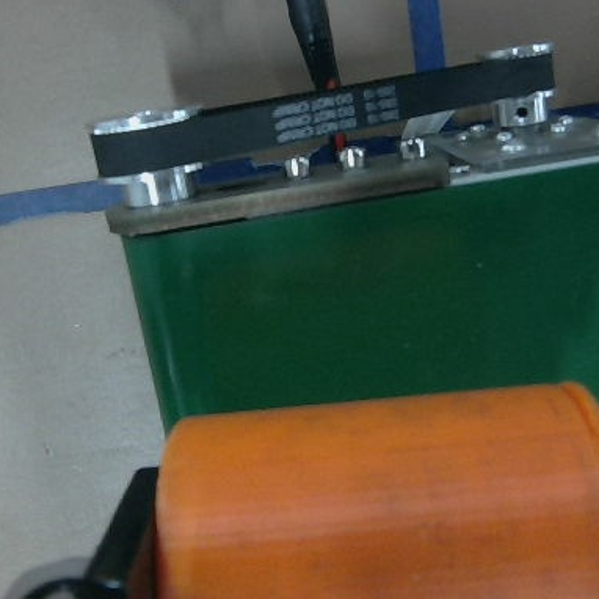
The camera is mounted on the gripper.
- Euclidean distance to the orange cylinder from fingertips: 5.1cm.
